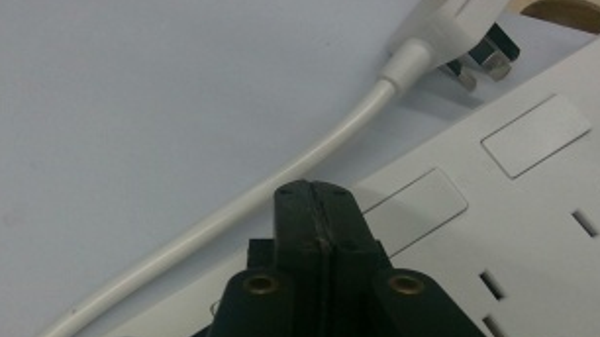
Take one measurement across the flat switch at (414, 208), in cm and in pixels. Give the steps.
Actual span ≈ 1.3 cm
Endpoints: (402, 190), (429, 231)
Apparent span = √((429 - 402)² + (231 - 190)²) = 49 px
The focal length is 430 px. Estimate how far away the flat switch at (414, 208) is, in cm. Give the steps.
Depth = focal length · actual span / apparent span = 430 · 1.3 / 49 = 11.4 cm
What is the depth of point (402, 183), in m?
0.118
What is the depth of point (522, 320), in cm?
10.5
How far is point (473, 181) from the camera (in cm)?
11.7
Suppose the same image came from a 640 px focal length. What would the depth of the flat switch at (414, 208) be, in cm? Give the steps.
Depth = focal length · actual span / apparent span = 640 · 1.3 / 49 = 17.0 cm
